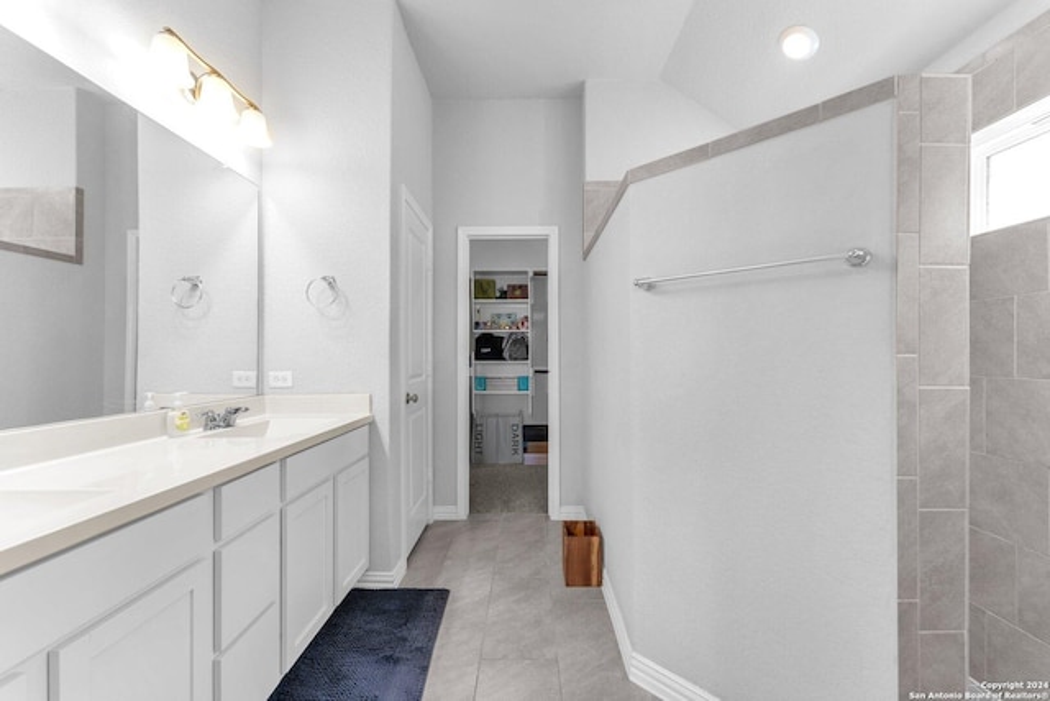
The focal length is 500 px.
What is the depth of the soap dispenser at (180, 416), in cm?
191.6
